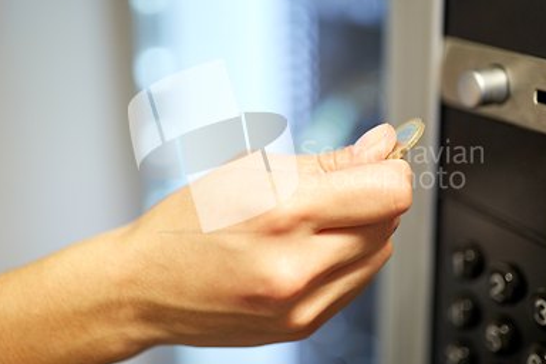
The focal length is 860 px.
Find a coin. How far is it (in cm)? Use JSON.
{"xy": [407, 138], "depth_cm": 41.2}
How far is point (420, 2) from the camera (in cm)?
46.3
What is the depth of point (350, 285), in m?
0.42
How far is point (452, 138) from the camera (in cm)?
46.7
